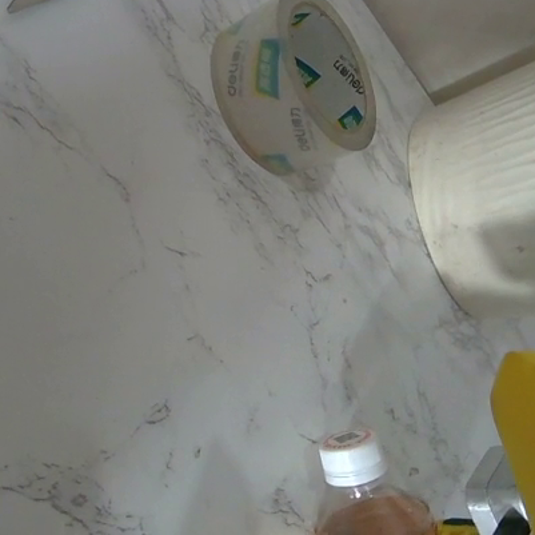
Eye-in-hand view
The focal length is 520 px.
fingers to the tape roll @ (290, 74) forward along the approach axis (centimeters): 20.0
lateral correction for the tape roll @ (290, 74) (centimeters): 2.9 to the right
